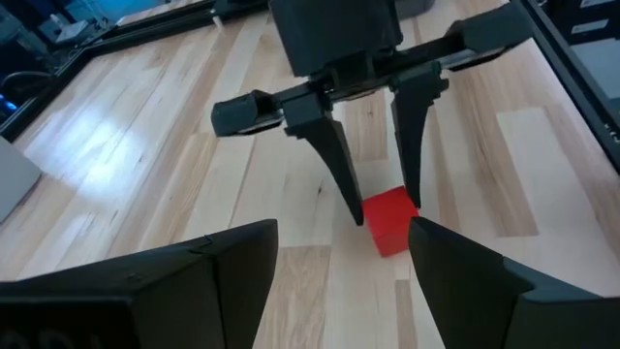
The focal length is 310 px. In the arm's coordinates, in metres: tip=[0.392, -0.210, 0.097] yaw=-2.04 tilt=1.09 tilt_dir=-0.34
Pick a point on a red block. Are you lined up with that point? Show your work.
Red block: pixel (390, 209)
Spot straight below the gripper: (375, 324)
Gap right in the picture ≈ 0.021 m
Gap up in the picture ≈ 0.059 m
Picture right, in the arm's axes = (cos(yaw), sin(yaw)) = (cos(-2.04), sin(-2.04)) = (-0.452, -0.892)
Picture up, in the arm's axes = (-sin(yaw), cos(yaw)) = (0.892, -0.452)
Move = gap right * picture right + gap up * picture up = 0.021 * (-0.452, -0.892) + 0.059 * (0.892, -0.452) = (0.043, -0.045) m
New position = tip + move = (0.392, -0.210) + (0.043, -0.045) = (0.435, -0.255) m
Distance to move = sqrt(0.043^2 + (-0.045)^2) = 0.062 m
Lined up (within 0.02 m)? 0.062 >= 0.02, so no
